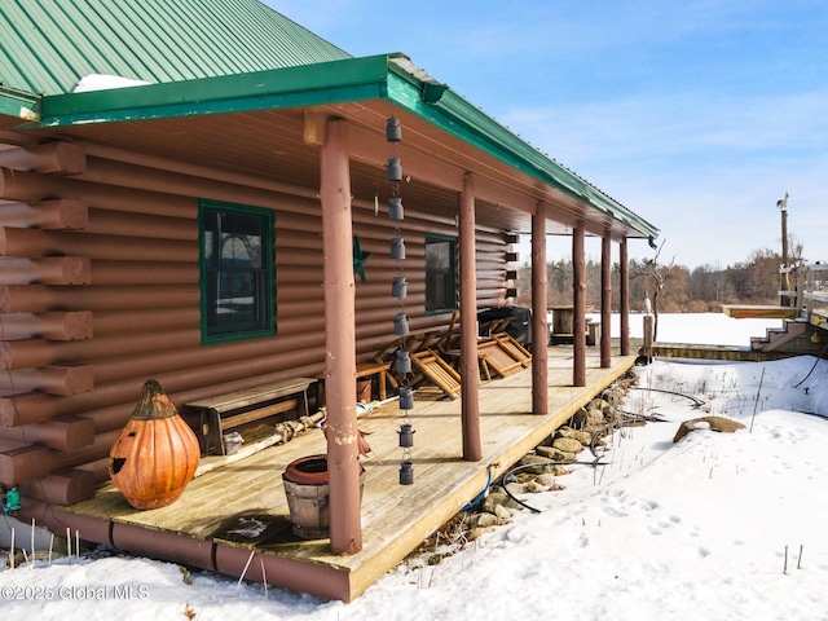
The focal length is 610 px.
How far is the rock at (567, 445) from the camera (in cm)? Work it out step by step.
Edges: (552, 443), (583, 447)
True span ≈ 40.3 cm
Span in the image = √((583 - 552)² + (447 - 443)²) = 31 px
Depth = focal length · true span / span in the image = 610 · 40.3 / 31 = 793.0 cm
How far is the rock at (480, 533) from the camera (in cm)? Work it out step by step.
Edges: (467, 540), (492, 527)
True span ≈ 22.9 cm
Span in the image = √((492 - 467)² + (540 - 527)²) = 28 px
Depth = focal length · true span / span in the image = 610 · 22.9 / 28 = 498.9 cm
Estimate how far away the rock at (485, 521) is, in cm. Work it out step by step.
Edges: (474, 522), (500, 522)
True span ≈ 23.2 cm
Span in the image = 500 - 474 = 26 px
Depth = focal length · true span / span in the image = 610 · 23.2 / 26 = 544.3 cm
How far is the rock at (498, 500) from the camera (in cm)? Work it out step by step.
Edges: (481, 506), (520, 508)
True span ≈ 37.5 cm
Span in the image = √((520 - 481)² + (508 - 506)²) = 39 px
Depth = focal length · true span / span in the image = 610 · 37.5 / 39 = 586.5 cm
